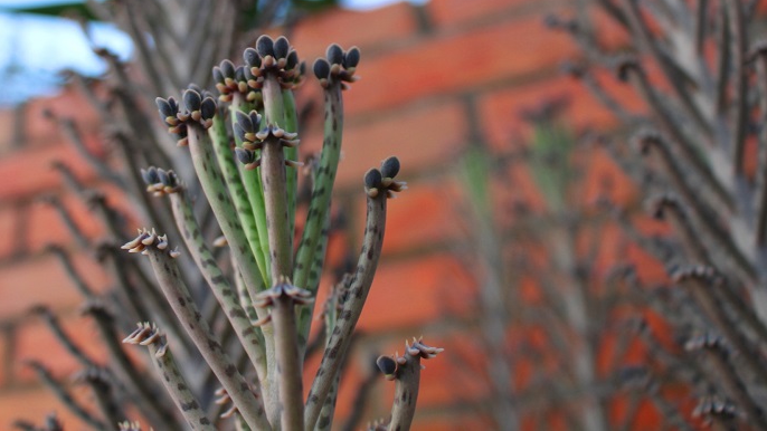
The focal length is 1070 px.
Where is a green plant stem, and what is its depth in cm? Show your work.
Pixel: (349, 308)
Edge pixels: (309, 427), (385, 192)
Span in pixels = sqrt((385 - 309)^2 + (427 - 192)^2) = 247 px
True span ≈ 6.8 cm
Depth = focal length * true span / span in pixels = 1070 * 6.8 / 247 = 29.5 cm
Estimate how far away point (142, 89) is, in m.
0.500
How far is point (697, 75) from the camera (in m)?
0.489
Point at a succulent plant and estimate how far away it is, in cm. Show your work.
Pixel: (264, 243)
Edge pixels: (257, 39), (277, 428)
Span in pixels = sqrt((277 - 257)^2 + (428 - 39)^2) = 390 px
True span ≈ 10.9 cm
Depth = focal length * true span / span in pixels = 1070 * 10.9 / 390 = 29.9 cm
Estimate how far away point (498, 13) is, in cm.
95.3
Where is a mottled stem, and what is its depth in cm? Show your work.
Pixel: (217, 280)
Edge pixels: (172, 193), (264, 374)
Span in pixels = sqrt((264 - 172)^2 + (374 - 193)^2) = 203 px
True span ≈ 5.7 cm
Depth = focal length * true span / span in pixels = 1070 * 5.7 / 203 = 30.0 cm
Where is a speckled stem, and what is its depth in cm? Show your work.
Pixel: (319, 206)
Edge pixels: (303, 344), (339, 83)
Span in pixels = sqrt((339 - 303)^2 + (344 - 83)^2) = 263 px
True span ≈ 7.6 cm
Depth = focal length * true span / span in pixels = 1070 * 7.6 / 263 = 30.9 cm
